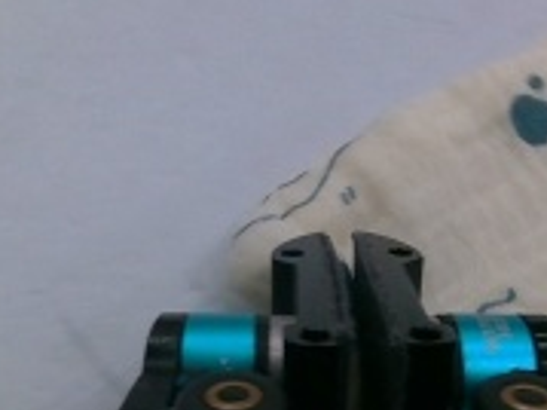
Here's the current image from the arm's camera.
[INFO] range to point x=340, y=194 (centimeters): 12
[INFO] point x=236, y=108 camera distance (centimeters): 15
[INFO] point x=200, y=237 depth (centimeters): 13
